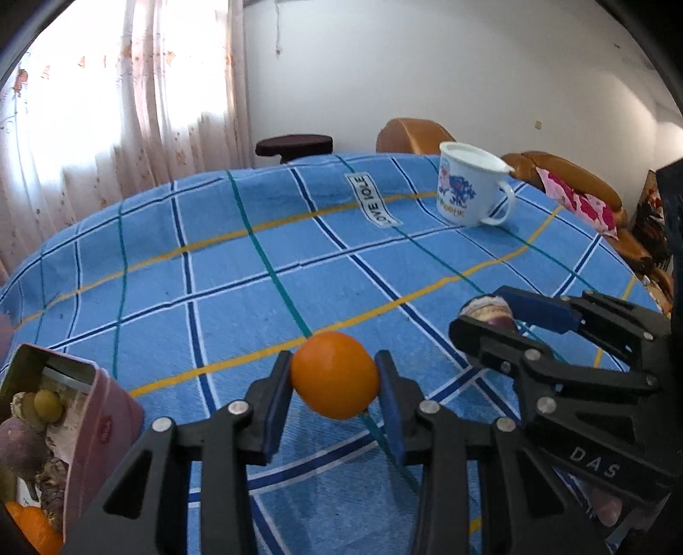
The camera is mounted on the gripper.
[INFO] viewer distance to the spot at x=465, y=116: 177.1 cm
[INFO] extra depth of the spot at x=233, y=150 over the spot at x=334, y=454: 164.0 cm
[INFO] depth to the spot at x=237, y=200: 27.2 cm
